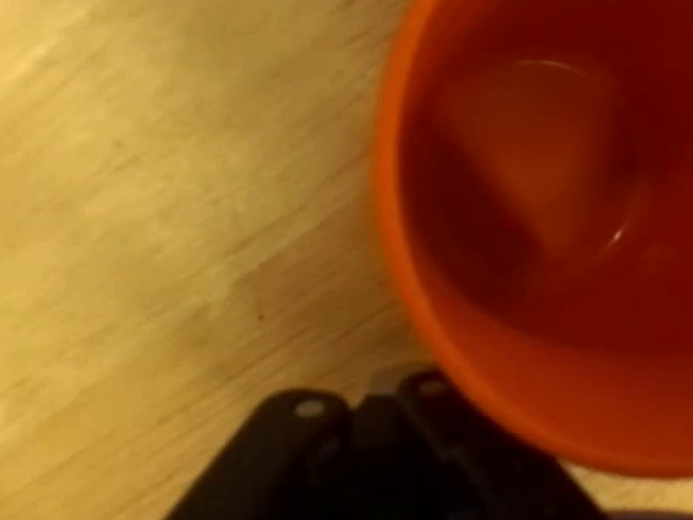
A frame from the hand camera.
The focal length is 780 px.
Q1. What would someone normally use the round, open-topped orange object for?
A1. Holding drinks or food

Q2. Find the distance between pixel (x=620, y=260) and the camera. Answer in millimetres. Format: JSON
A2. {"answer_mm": 165}

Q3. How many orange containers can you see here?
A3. Just one

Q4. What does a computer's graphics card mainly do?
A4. It processes and produces the images shown on the screen.

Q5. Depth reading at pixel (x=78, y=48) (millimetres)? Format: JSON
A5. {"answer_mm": 169}

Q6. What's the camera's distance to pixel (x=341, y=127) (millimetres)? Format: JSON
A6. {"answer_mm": 171}

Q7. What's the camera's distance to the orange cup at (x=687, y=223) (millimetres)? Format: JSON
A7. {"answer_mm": 150}

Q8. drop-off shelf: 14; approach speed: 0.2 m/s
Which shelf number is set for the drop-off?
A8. Shelf 14

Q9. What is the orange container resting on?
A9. The orange container is on a wooden surface.

